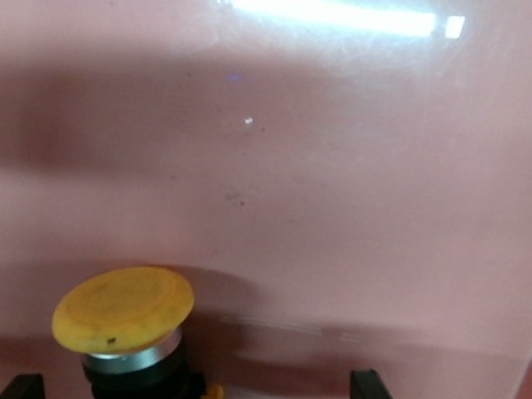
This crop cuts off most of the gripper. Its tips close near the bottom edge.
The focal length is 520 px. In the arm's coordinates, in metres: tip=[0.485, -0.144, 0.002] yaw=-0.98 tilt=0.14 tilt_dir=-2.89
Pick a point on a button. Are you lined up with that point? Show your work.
Button: at (144, 398)
Going straight down, the gripper lands at: (199, 395)
Error right in the image ≈ -0.014 m
Error up in the image ≈ 0.010 m
Image right, in the arm's axes = (cos(yaw), sin(yaw)) = (cos(-0.98), sin(-0.98)) = (0.557, -0.830)
Image up, in the arm's axes = (-sin(yaw), cos(yaw)) = (0.830, 0.557)
Move = error right · image right + error up · image up = -0.014 · (0.557, -0.830) + 0.010 · (0.830, 0.557) = (0.001, 0.017) m
Target = tip + move = (0.485, -0.144) + (0.001, 0.017) = (0.486, -0.127) m
Distance to move = √(0.001² + 0.017²) = 0.017 m
Lined up (within 0.02 m)? 0.017 < 0.02, so yes
